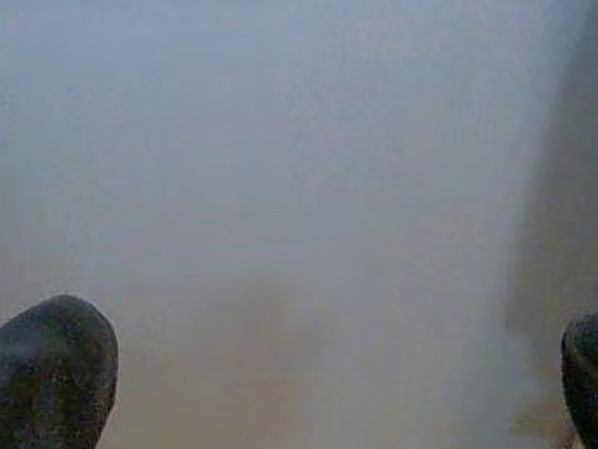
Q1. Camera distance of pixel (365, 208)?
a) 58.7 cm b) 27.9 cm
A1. a

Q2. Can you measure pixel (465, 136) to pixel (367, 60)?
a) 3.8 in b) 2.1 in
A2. a

